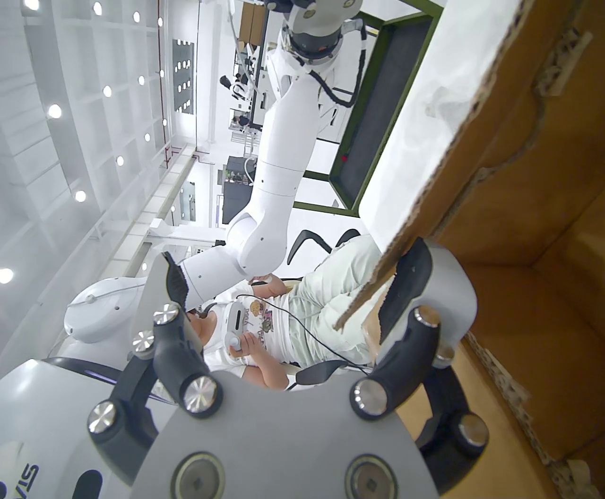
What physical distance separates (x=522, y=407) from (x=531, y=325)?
0.067 m

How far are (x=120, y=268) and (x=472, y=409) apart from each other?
583.7 centimetres

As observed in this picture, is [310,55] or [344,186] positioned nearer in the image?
[310,55]

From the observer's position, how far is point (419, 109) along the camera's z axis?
387 mm

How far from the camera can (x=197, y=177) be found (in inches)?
255.78

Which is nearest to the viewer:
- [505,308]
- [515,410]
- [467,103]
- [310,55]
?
[515,410]

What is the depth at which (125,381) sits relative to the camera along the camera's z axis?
0.070 m

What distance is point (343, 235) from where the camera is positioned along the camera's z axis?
906 millimetres

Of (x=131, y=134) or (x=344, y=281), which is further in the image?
(x=131, y=134)

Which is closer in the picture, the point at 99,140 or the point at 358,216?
the point at 358,216

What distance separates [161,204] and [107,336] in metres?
6.434

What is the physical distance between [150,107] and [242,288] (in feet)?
22.119

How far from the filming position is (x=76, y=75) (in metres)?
3.637

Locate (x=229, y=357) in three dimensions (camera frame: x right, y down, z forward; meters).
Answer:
(-0.244, 0.455, 0.866)

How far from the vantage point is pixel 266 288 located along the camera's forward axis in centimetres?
101.0

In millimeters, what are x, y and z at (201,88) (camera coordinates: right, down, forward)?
(-2291, -3833, 5573)

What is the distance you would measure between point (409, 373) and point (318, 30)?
0.288 meters

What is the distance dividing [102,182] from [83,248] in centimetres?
144.8

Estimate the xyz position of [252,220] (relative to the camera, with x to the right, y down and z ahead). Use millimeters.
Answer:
(-75, -36, 421)

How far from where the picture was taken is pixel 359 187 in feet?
2.881

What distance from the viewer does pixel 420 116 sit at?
384 mm

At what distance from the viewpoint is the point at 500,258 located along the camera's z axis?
0.194 m

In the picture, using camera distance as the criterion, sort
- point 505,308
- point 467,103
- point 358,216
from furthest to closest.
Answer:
1. point 358,216
2. point 467,103
3. point 505,308
